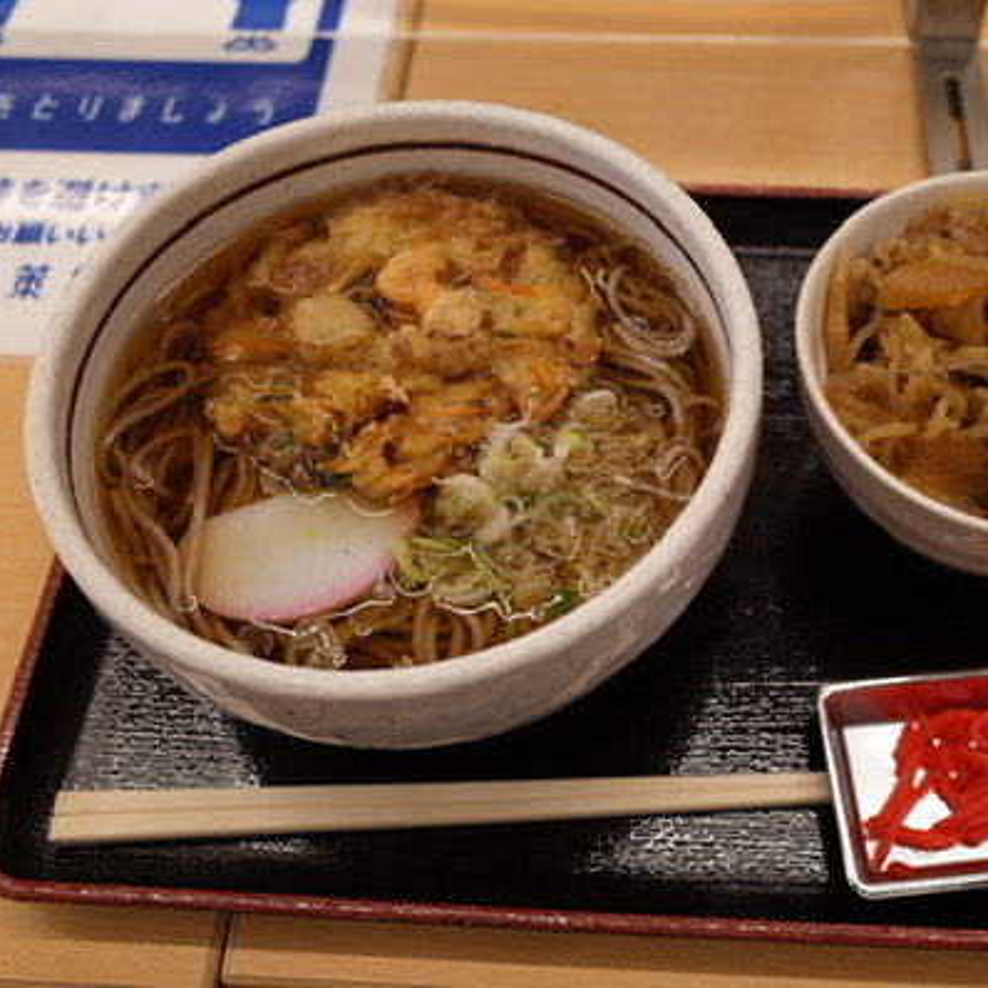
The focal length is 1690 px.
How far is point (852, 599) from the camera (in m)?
0.478
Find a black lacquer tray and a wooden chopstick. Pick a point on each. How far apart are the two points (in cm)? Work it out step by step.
Black lacquer tray: at (733, 718), depth ≈ 46.0 cm
Wooden chopstick: at (415, 803), depth ≈ 43.5 cm
Difference across the image ≈ 8.5 cm
Depth difference = 46.0 - 43.5 = 2.5 cm
Total distance = √(difference across the image² + depth difference²) = √(8.5² + 2.5²) = 8.9 cm
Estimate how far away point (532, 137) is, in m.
0.462
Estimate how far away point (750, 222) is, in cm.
55.2
